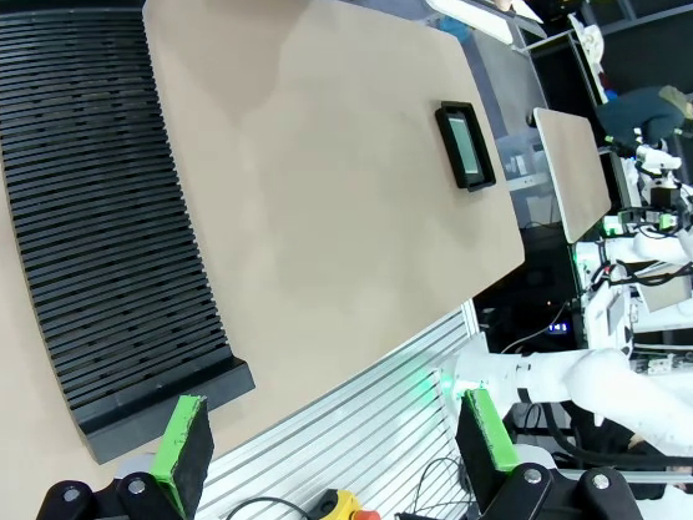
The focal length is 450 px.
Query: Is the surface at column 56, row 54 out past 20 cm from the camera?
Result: Yes
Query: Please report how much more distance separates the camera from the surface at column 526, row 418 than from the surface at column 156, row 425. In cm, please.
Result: 235.1 cm
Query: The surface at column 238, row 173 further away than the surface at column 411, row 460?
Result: No
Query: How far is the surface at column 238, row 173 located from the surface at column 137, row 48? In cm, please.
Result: 19.4 cm
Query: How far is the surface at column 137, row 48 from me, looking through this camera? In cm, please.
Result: 42.5 cm
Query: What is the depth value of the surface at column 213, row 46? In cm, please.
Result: 52.4 cm
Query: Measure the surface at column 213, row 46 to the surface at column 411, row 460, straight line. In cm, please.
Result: 85.6 cm
